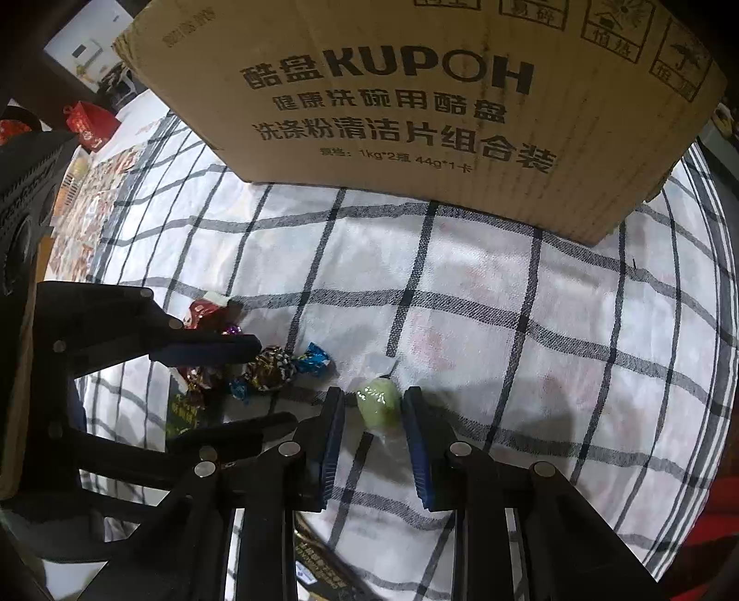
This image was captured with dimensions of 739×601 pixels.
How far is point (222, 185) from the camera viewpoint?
189mm

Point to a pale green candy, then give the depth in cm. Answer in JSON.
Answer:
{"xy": [379, 403], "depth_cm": 12.5}

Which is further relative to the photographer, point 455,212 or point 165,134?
point 165,134

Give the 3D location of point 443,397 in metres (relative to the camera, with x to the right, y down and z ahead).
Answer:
(0.033, 0.037, 0.128)

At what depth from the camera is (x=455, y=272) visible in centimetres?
13.8

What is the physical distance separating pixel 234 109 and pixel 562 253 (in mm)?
182

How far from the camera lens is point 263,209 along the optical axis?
6.78 inches

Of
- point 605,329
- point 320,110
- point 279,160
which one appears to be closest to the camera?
point 320,110

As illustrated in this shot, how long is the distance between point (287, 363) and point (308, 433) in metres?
0.058

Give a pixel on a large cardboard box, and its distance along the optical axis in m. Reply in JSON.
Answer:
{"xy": [416, 107], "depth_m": 0.079}

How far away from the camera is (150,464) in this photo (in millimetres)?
64

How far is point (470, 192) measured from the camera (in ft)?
0.397

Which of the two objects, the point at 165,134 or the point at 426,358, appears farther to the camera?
the point at 165,134

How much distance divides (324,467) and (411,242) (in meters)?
0.115

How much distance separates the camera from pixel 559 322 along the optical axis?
12.2cm

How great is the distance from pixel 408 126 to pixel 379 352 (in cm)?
10.3

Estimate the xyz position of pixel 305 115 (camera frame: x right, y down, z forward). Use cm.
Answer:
(-2.9, -8.6, 9.6)

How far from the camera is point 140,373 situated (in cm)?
17.7

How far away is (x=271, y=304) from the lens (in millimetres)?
157
